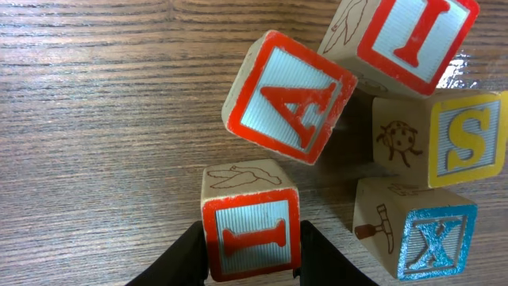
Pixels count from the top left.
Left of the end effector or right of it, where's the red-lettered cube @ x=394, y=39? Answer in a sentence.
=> That's right.
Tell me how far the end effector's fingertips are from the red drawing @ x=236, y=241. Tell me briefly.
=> 16 mm from the fingertips.
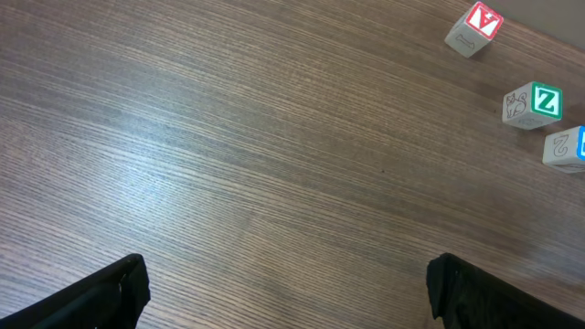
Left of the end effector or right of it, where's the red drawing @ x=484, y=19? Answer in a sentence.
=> That's right.
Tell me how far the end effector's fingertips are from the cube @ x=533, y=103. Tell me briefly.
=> 274 mm from the fingertips.
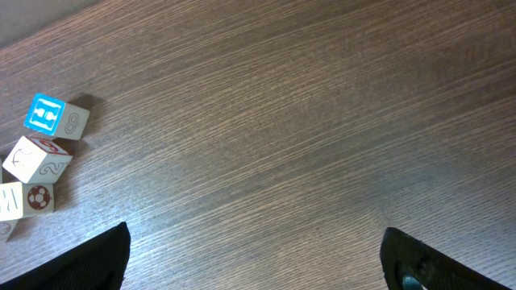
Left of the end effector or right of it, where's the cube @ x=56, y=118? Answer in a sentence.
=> That's left.
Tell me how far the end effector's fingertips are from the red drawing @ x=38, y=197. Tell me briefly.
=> 226 mm from the fingertips.
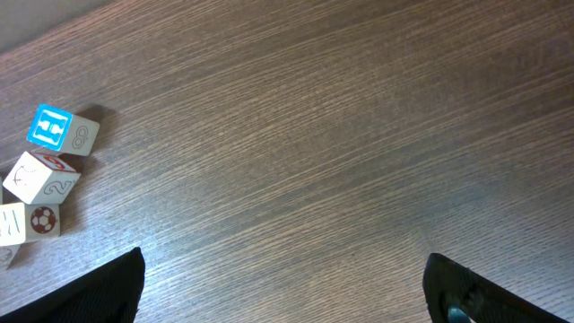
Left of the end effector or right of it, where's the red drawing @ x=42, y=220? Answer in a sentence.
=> That's left.
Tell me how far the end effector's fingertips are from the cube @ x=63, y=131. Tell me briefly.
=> 213 mm from the fingertips.
